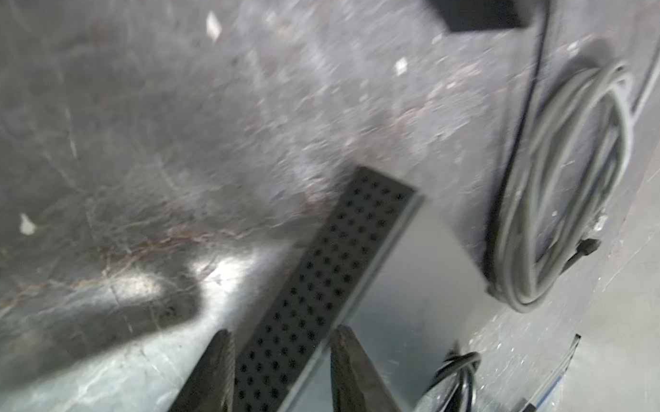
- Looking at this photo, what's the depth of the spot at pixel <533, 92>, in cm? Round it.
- Looks like 18 centimetres.
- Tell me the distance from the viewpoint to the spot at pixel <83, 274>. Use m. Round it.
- Estimated at 0.07 metres.
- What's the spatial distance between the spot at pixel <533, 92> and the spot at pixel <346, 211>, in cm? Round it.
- About 13 centimetres.
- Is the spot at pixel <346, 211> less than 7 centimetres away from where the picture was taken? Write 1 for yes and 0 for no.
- 0
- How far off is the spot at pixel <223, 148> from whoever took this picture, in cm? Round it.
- It's about 8 centimetres away.
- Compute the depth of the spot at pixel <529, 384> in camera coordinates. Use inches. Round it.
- I'd say 22 inches.
